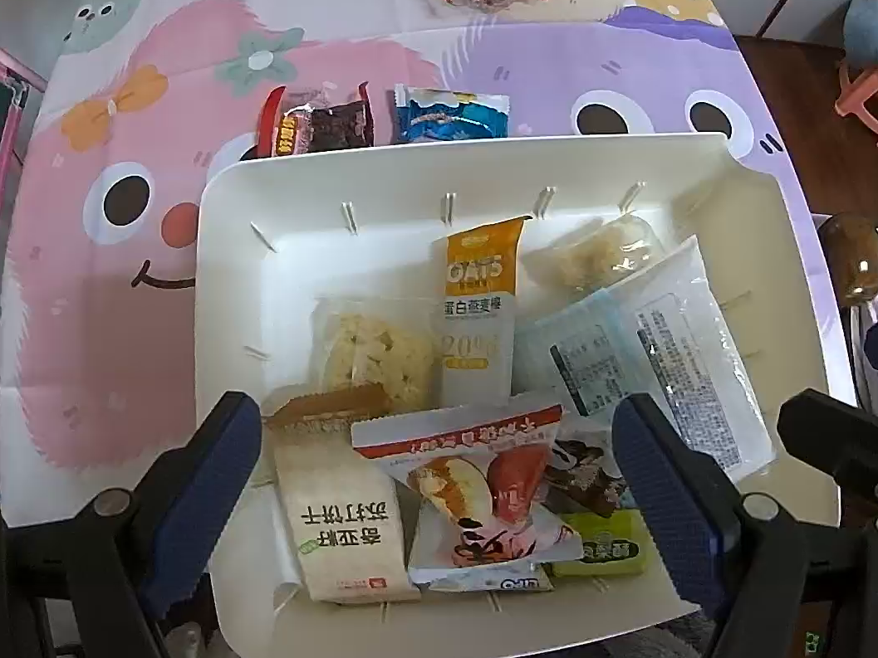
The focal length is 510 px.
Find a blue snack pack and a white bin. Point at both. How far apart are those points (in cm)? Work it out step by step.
Blue snack pack: at (426, 112), depth ≈ 32.6 cm
White bin: at (297, 231), depth ≈ 30.9 cm
Gap across the image ≈ 11.2 cm
Depth gap = 32.6 − 30.9 = 1.7 cm
Total distance = √(gap across the image² + depth gap²) = √(11.2² + 1.7²) = 11.3 cm
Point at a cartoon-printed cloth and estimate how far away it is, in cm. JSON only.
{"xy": [218, 7], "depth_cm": 39.3}
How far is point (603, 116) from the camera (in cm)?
35.5
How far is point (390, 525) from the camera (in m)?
0.239
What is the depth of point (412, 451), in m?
0.215
